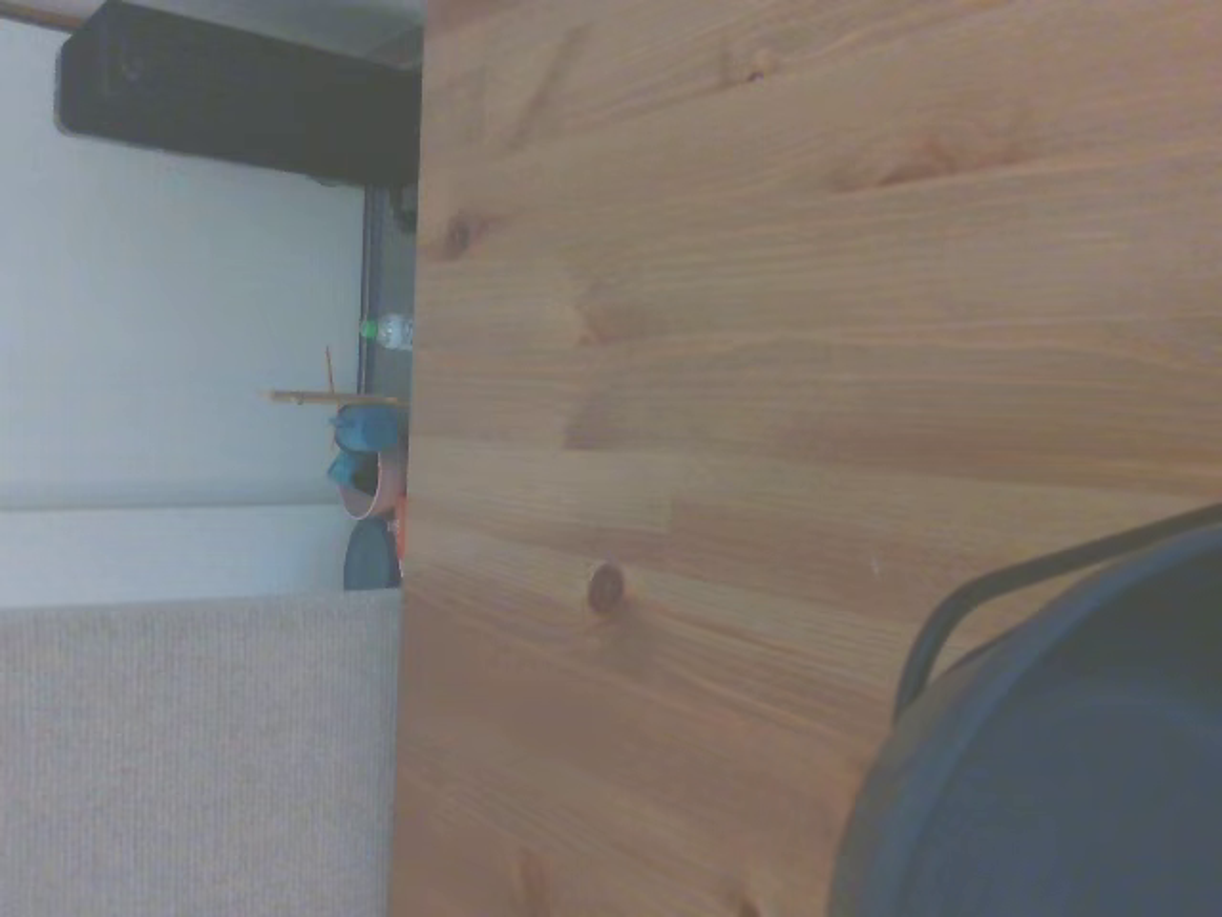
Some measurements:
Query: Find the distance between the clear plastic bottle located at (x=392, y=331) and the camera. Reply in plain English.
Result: The clear plastic bottle located at (x=392, y=331) appears at a camera distance of 1.800 meters.
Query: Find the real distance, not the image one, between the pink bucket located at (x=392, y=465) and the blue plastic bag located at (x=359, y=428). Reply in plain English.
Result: The distance of the pink bucket located at (x=392, y=465) from the blue plastic bag located at (x=359, y=428) is about 0.092 meters.
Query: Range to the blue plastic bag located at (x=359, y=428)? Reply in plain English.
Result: The blue plastic bag located at (x=359, y=428) lies at roughly 1.831 meters from the camera.
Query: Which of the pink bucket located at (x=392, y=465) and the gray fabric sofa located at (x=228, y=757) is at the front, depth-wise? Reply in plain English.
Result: Checking the pink bucket located at (x=392, y=465) against the gray fabric sofa located at (x=228, y=757), the one with less depth is the gray fabric sofa.
